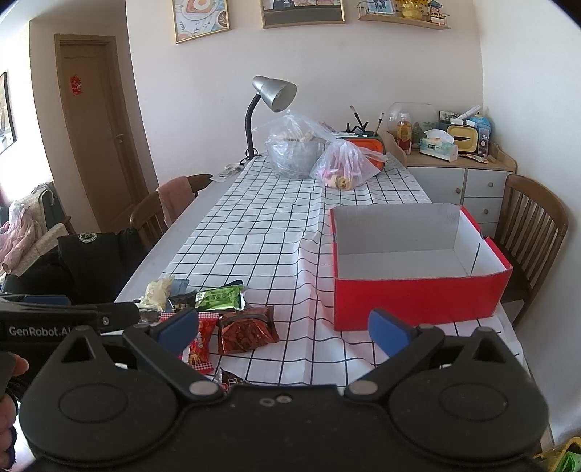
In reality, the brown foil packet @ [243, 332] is 8 cm wide.
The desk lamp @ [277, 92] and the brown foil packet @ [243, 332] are 85 cm apart.
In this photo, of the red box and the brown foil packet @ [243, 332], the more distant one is the red box.
